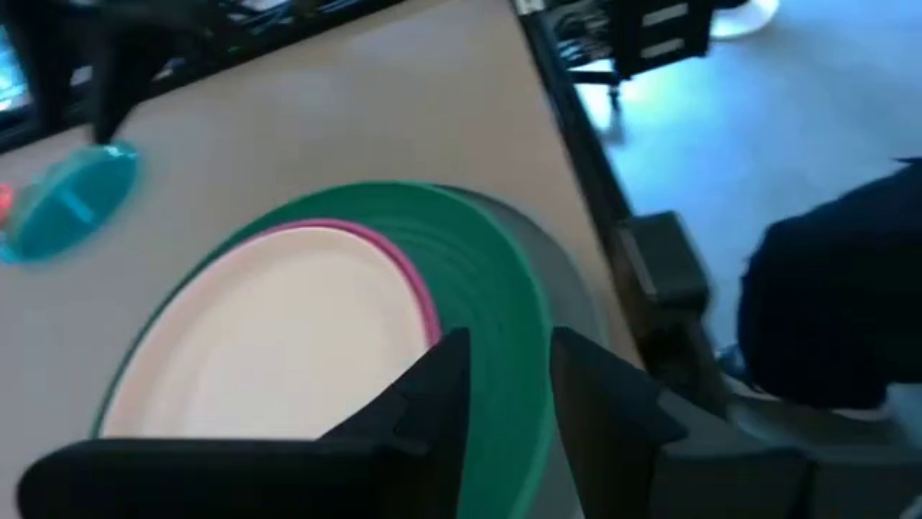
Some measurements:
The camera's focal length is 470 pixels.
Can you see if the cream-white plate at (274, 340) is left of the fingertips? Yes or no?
Yes.
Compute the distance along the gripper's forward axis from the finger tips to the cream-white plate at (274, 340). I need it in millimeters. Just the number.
134
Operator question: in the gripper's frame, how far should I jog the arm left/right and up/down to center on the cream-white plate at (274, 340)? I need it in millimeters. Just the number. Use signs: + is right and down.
(-118, 74)
